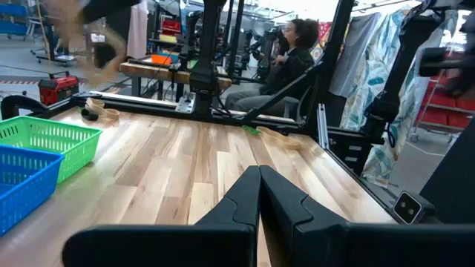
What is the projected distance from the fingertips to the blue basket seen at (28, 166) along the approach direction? Looks like 19.9 centimetres.
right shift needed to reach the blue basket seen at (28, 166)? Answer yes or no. No.
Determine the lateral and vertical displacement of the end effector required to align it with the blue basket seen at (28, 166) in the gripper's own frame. It's 30.4 centimetres to the left and 9.8 centimetres down in the gripper's frame.
